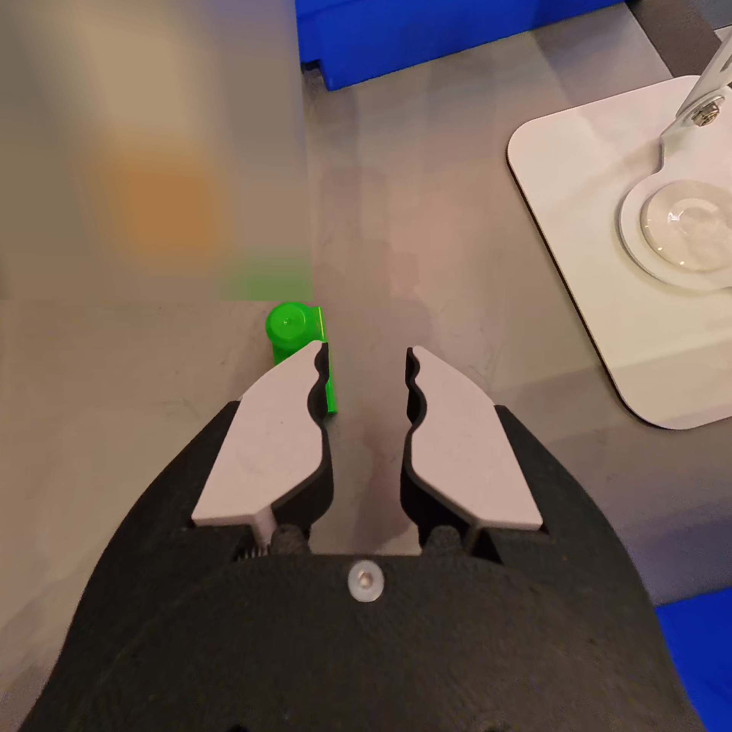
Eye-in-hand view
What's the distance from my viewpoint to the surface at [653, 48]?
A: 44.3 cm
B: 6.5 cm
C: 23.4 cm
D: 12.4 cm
C
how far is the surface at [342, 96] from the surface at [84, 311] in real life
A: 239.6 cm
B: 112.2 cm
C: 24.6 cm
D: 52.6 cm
C
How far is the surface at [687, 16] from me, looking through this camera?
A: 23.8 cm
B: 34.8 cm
A
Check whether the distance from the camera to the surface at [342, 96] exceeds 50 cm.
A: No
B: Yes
A
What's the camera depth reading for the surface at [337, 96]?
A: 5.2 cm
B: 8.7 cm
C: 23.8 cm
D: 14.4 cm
C
